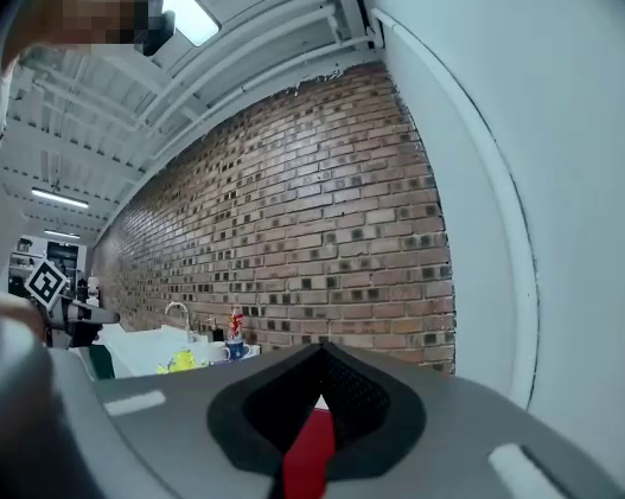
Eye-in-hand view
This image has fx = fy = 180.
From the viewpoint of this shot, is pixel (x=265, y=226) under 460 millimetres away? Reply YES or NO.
NO
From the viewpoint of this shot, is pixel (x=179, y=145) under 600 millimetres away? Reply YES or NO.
NO
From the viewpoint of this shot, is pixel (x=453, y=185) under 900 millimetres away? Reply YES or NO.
YES
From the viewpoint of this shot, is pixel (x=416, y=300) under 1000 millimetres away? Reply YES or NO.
YES
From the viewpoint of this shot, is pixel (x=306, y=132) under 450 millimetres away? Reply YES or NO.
NO
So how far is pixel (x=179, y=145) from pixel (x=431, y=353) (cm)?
244.3 centimetres
